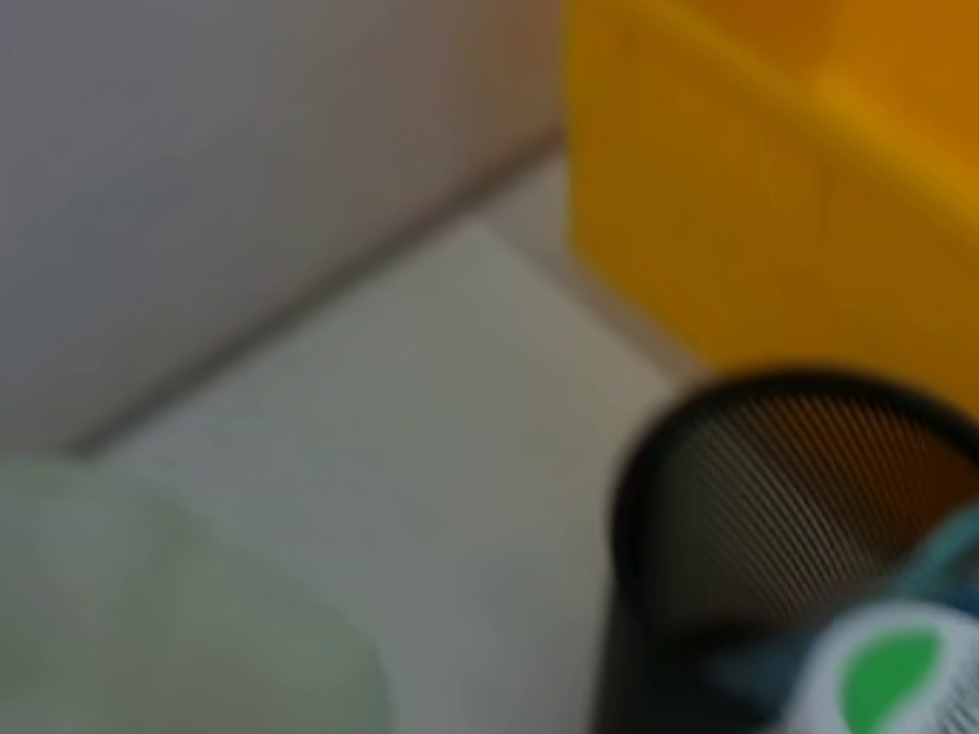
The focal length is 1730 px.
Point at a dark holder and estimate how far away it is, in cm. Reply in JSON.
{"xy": [780, 492], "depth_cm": 37.6}
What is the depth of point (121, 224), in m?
0.435
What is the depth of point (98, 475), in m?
0.399
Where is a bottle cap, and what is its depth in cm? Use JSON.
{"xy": [931, 721], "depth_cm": 21.7}
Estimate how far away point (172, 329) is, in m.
0.472
